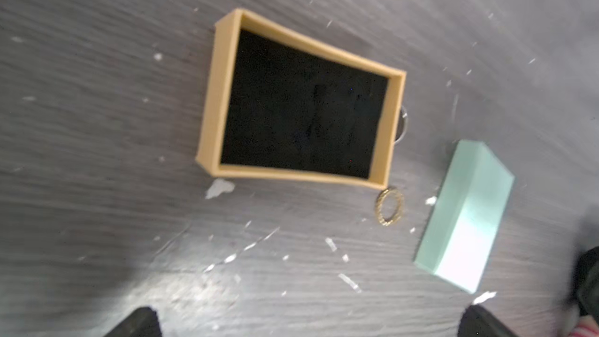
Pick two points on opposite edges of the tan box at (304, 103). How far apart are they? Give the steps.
Real span ≈ 8.2 cm
Endpoints: (207, 89), (398, 118)
Apparent span = sqrt((398 - 207)^2 + (118 - 89)^2) = 193 px
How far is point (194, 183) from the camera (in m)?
0.118
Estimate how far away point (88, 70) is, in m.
0.097
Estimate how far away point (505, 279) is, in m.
0.272
